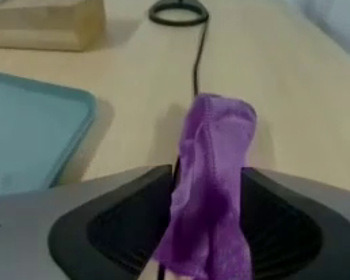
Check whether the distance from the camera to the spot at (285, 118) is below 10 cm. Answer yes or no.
no
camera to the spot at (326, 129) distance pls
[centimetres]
roughly 18.6 cm
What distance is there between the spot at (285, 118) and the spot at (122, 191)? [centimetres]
roughly 18.5 cm
